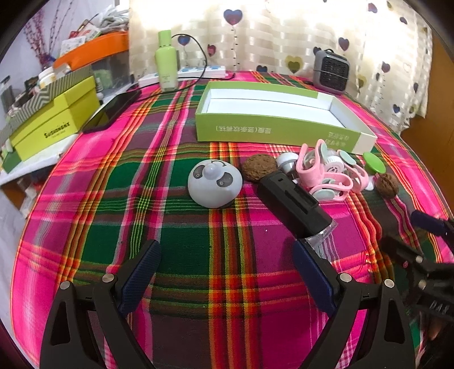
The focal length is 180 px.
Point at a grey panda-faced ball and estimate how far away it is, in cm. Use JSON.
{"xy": [215, 182], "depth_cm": 12.9}
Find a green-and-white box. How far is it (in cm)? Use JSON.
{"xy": [267, 121], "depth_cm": 16.6}
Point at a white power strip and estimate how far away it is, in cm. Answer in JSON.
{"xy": [215, 71], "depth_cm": 38.6}
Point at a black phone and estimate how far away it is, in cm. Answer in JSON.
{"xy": [103, 119], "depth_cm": 24.3}
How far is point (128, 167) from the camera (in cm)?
16.8
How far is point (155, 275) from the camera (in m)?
0.101
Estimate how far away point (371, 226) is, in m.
0.119
